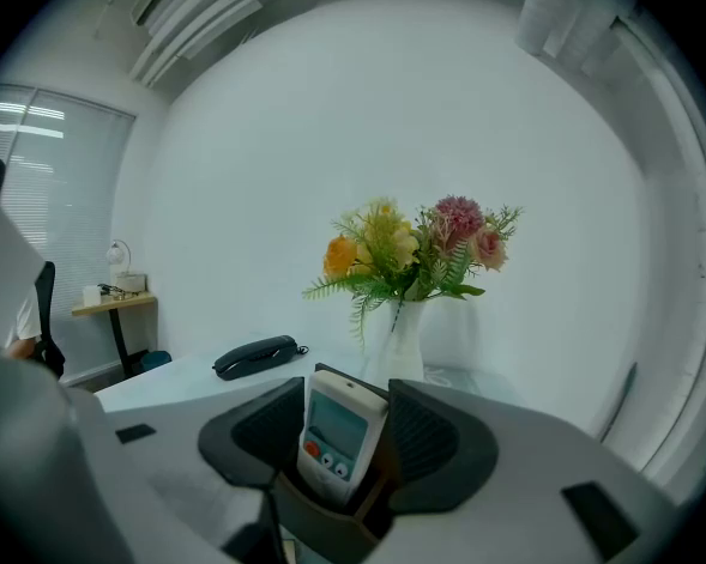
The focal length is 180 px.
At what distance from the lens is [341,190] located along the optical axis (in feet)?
1.502

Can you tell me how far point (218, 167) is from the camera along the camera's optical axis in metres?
0.597

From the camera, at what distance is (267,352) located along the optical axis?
35.4 centimetres

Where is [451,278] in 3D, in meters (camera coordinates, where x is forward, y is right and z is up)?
(0.199, 0.115, 0.005)

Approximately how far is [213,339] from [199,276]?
292 millimetres

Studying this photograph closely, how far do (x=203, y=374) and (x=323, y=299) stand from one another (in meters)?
0.340

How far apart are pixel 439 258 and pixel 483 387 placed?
377 millimetres

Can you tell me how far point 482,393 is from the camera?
327 millimetres

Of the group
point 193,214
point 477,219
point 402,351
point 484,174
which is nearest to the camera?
point 477,219

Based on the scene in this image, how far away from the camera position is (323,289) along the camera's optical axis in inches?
7.92

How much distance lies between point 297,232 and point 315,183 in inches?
5.96

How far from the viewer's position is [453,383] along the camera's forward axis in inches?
14.15

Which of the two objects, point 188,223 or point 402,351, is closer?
point 402,351

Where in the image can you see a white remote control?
(339, 437)

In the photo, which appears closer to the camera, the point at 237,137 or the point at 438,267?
the point at 438,267

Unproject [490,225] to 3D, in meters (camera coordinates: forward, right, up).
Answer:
(0.178, 0.160, 0.066)

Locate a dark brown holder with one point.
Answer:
(321, 531)

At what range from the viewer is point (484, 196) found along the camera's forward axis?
36.4cm

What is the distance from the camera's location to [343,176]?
454mm
